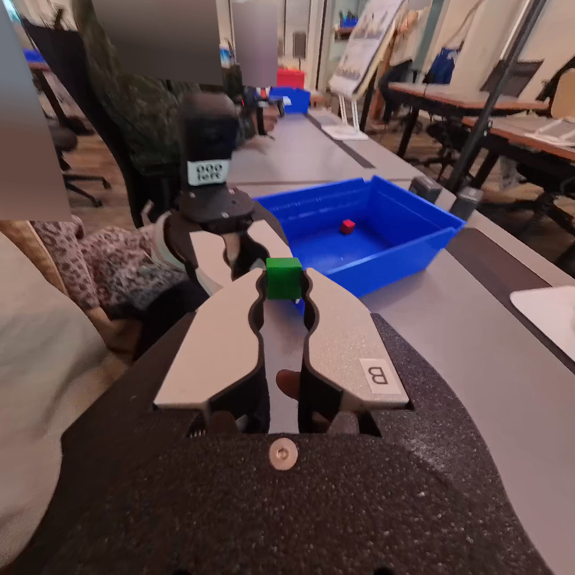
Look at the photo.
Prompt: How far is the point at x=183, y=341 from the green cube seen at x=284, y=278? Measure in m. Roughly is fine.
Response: 0.07 meters

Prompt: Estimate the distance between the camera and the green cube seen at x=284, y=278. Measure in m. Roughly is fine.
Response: 0.14 meters

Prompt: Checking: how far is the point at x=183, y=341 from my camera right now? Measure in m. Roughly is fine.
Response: 0.08 meters

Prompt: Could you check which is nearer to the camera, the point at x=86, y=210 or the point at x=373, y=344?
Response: the point at x=373, y=344

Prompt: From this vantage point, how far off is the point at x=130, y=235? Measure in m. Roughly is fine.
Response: 0.34 meters

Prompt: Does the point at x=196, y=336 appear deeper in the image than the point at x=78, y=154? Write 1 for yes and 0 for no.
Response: 0

